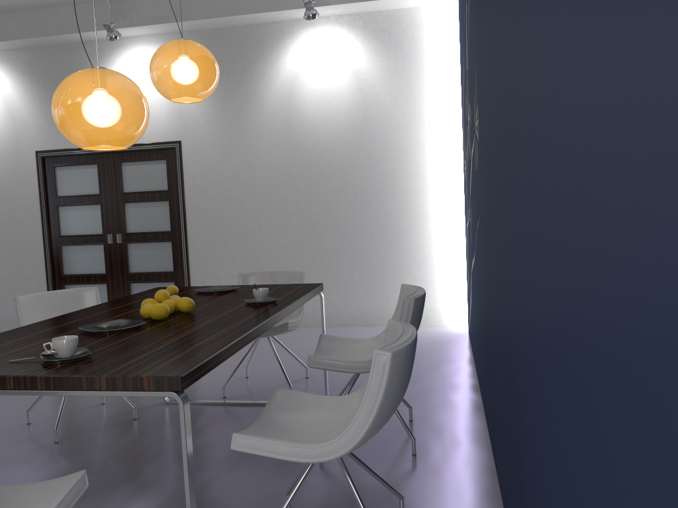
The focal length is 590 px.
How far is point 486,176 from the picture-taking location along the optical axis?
107 inches

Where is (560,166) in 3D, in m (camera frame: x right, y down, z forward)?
(0.38, -0.15, 1.02)

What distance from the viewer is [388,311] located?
20.0 feet

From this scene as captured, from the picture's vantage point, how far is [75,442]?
130 inches

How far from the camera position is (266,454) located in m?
1.92

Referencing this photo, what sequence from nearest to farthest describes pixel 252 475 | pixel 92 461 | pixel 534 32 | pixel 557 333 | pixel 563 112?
1. pixel 563 112
2. pixel 557 333
3. pixel 534 32
4. pixel 252 475
5. pixel 92 461

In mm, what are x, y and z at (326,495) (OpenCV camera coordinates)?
(-56, 1054, 2564)

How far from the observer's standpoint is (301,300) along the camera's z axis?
313 cm

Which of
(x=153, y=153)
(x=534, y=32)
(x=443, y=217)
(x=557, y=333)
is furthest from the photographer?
(x=153, y=153)

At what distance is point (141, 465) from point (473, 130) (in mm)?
2712

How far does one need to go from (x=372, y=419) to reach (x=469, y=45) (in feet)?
9.07

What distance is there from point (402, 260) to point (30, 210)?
4282 mm

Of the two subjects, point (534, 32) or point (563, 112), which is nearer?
point (563, 112)

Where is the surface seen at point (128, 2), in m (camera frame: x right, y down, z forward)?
(-2.15, -2.57, 6.00)

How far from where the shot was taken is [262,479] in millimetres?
2739

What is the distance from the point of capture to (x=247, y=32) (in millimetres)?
6117

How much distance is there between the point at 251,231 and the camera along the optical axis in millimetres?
6286

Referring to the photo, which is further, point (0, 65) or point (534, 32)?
point (0, 65)

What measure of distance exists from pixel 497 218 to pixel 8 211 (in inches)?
250

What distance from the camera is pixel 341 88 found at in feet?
19.7

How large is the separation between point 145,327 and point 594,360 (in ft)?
6.71

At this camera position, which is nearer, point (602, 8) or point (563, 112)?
point (602, 8)

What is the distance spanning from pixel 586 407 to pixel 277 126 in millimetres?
5583
